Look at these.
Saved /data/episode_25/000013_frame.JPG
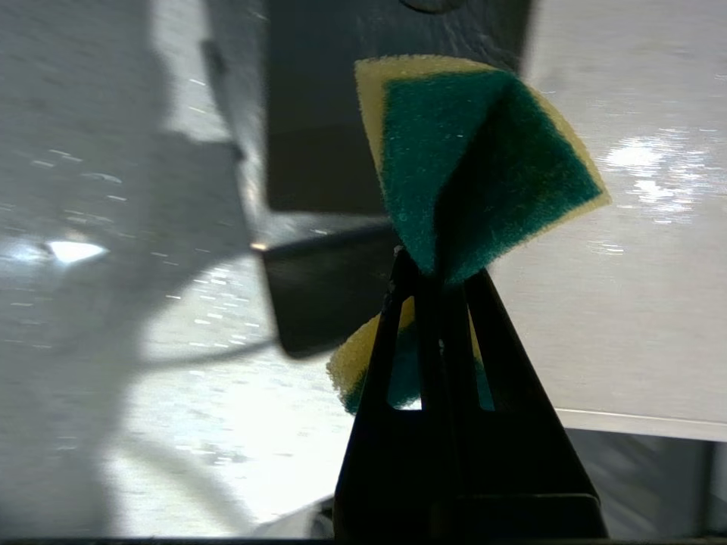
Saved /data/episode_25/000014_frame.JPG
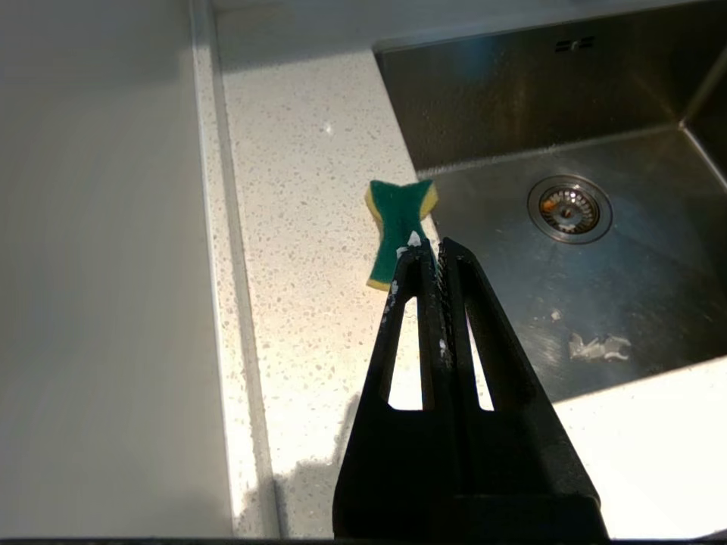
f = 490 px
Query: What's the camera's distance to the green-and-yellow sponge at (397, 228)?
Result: Roughly 14.8 inches.
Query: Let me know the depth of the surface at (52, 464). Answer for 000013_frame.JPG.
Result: Roughly 10.0 inches.
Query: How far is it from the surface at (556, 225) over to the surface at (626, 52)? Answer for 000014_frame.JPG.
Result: Roughly 9.0 inches.
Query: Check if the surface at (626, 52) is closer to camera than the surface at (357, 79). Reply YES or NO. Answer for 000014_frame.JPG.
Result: NO.
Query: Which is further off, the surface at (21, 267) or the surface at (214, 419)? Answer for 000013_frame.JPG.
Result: The surface at (214, 419).
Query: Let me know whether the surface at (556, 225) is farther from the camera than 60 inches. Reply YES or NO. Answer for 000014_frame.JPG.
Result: NO.
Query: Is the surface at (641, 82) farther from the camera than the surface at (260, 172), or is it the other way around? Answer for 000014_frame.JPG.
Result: The surface at (641, 82).
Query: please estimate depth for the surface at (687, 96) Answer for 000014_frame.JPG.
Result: Roughly 26.7 inches.
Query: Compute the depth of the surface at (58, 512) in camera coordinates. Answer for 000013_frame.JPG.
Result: Roughly 10.2 inches.
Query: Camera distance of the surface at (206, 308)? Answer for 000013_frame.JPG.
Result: Roughly 10.4 inches.
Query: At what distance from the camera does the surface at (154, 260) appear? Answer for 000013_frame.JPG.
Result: Roughly 9.8 inches.
